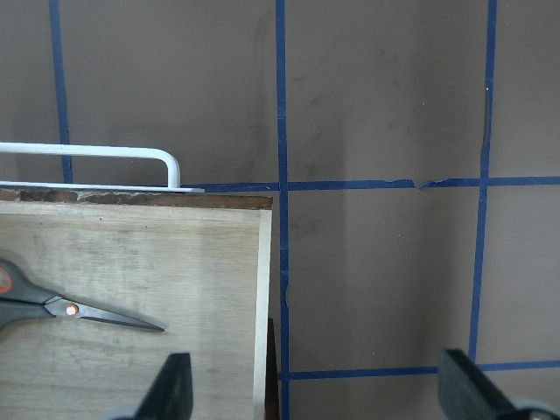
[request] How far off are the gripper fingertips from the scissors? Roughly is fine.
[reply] It's 30 cm.
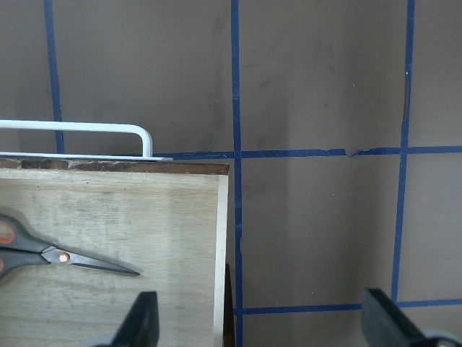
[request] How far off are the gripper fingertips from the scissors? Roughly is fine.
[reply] It's 30 cm.
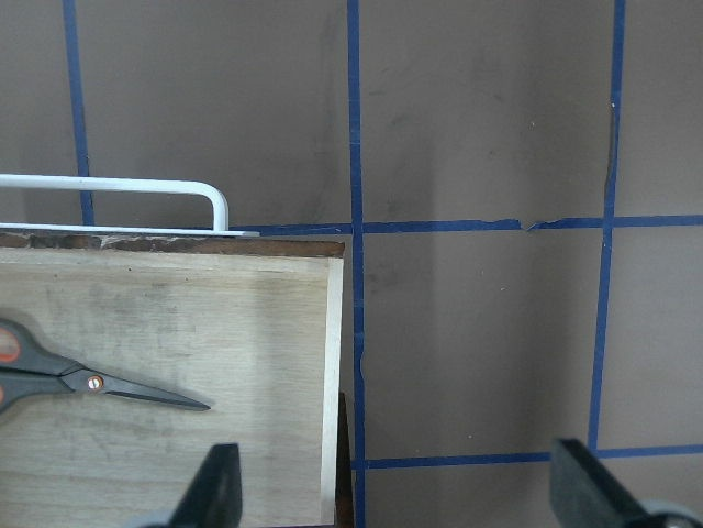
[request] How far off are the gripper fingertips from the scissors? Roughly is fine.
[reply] It's 30 cm.
